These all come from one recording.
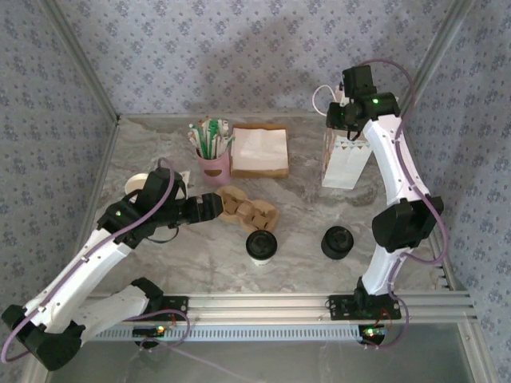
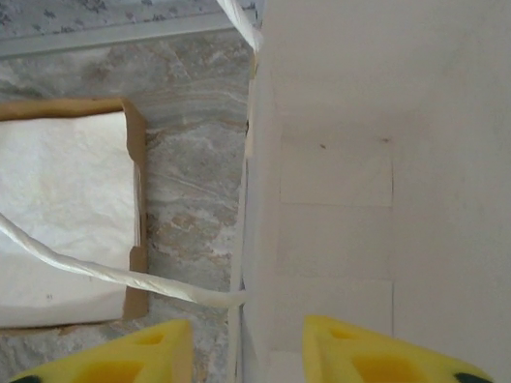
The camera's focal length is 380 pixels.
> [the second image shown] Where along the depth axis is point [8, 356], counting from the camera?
About 36.2 cm.
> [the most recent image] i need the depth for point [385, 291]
About 35.0 cm.
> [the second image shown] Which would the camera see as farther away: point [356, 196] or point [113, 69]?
Point [113, 69].
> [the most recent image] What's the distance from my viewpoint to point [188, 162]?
About 39.3 cm.
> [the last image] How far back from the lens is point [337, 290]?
About 35.1 cm.
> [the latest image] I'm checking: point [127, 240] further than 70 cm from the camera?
No.
